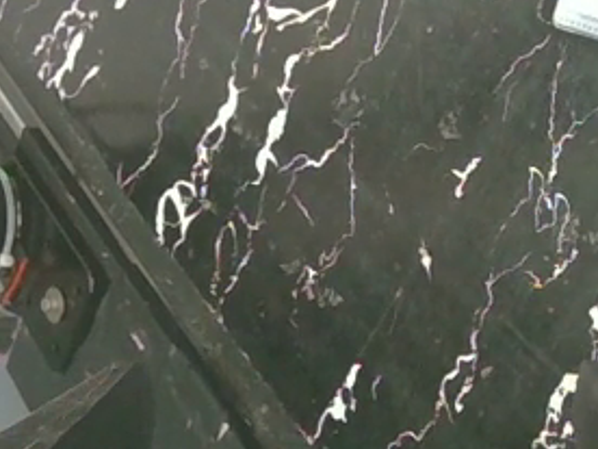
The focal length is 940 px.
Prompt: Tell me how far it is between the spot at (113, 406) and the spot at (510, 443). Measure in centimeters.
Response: I get 20.8 cm.

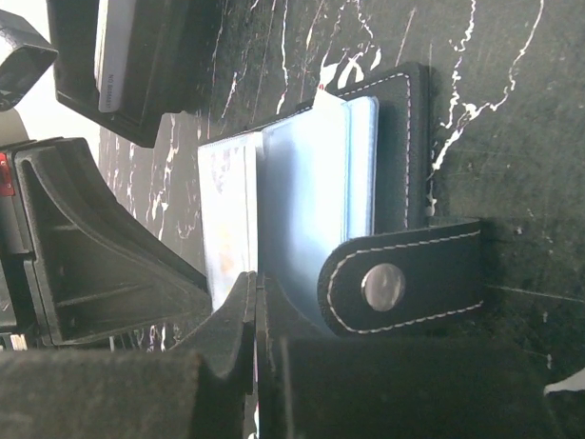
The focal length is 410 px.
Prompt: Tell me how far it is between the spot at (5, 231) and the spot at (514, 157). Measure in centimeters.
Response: I get 20.8 cm.

